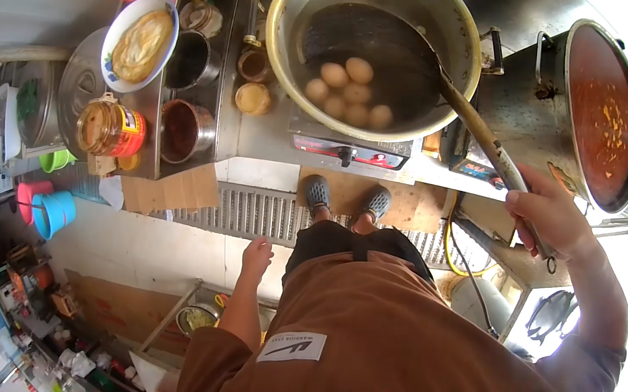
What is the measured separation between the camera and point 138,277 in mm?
1585

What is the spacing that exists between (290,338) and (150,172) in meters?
0.329

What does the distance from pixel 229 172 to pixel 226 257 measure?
0.493 m

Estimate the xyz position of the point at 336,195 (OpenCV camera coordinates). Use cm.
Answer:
(10.7, -0.2, 129.1)

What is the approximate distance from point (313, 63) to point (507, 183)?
0.372 metres

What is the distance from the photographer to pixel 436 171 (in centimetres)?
75.7

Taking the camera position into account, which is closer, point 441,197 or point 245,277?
point 245,277

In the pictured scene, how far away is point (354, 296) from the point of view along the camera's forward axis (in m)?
0.325

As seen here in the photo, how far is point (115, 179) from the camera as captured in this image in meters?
1.436

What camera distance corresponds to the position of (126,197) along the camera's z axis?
4.662 ft

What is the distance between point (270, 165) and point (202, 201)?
0.449 m

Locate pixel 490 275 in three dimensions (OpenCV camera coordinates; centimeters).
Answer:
(105.7, 45.8, 127.4)

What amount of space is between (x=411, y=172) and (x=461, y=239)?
875mm

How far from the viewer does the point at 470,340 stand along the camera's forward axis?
0.216 m

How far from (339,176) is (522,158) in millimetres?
944

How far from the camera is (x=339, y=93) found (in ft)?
1.513

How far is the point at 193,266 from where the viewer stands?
1.483 meters

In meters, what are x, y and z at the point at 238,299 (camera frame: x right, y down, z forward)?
(-0.154, 0.210, 0.497)

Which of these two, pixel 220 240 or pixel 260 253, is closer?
pixel 260 253

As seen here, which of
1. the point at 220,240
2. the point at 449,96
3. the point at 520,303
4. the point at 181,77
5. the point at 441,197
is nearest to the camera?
the point at 449,96

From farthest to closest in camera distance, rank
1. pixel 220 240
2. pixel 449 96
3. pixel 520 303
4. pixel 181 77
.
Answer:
1. pixel 220 240
2. pixel 520 303
3. pixel 181 77
4. pixel 449 96

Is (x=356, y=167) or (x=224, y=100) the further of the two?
(x=356, y=167)

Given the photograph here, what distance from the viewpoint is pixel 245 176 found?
4.351 ft
